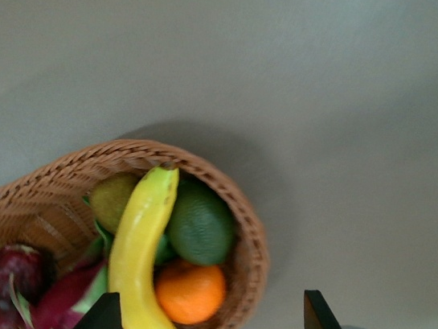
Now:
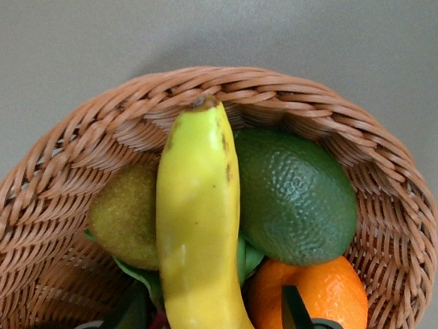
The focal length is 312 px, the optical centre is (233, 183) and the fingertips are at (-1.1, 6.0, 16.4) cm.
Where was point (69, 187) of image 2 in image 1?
[89, 172]
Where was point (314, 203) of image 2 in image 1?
[205, 232]
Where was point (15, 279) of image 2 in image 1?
[31, 207]
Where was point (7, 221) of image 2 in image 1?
[52, 177]
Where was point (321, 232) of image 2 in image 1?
[204, 247]
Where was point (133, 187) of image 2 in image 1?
[121, 186]
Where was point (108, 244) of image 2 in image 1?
[96, 210]
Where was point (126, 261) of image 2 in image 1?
[100, 222]
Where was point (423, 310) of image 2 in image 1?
[247, 316]
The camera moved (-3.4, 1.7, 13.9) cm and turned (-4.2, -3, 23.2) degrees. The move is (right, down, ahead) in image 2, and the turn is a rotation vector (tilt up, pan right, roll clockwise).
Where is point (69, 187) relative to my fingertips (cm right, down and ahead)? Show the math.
In image 1: (89, 172)
Lens distortion: small
Without the rotation = (89, 172) rotated by (4.2, 3, -23.2) degrees = (111, 203)
Disparity in x = 111 - 69 = 42 px
Pixels from centre = 111 - 233 = -122 px
Depth = (focal length * move right - pixels from centre * move ahead) / disparity = (312 * (-3.4) - (-122) * 13.9) / 42 = (-1060.8 - (-1695.8)) / 42 = 635 / 42 = 15.1 cm
Right of the camera = (x - centre x) * depth / focal length = (69 - 233) * 15.1 / 312 = -7.9 cm
Down from the camera = (y - centre y) * depth / focal length = (187 - 183) * 15.1 / 312 = 0.2 cm
Offset = (right, down, depth) - fingertips = (-7.9, 0.2, 15.1) - (-1.1, 6.0, 16.4) = (-6.8, -5.8, -1.3) cm
Between the fingers? no
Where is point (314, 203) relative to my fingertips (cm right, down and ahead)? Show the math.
In image 1: (205, 232)
Lens distortion: small
Without the rotation = (205, 232) rotated by (4.2, 3, -23.2) degrees = (238, 213)
Disparity in x = 238 - 314 = -76 px
Pixels from centre = 238 - 233 = 5 px
Depth = (focal length * move right - pixels from centre * move ahead) / disparity = (312 * (-3.4) - 5 * 13.9) / (-76) = (-1060.8 - 69.5) / (-76) = -1130.3 / (-76) = 14.9 cm
Right of the camera = (x - centre x) * depth / focal length = (314 - 233) * 14.9 / 312 = 3.9 cm
Down from the camera = (y - centre y) * depth / focal length = (203 - 183) * 14.9 / 312 = 1.0 cm
Offset = (right, down, depth) - fingertips = (3.9, 1.0, 14.9) - (-1.1, 6.0, 16.4) = (5.0, -5.0, -1.5) cm
Between the fingers? no
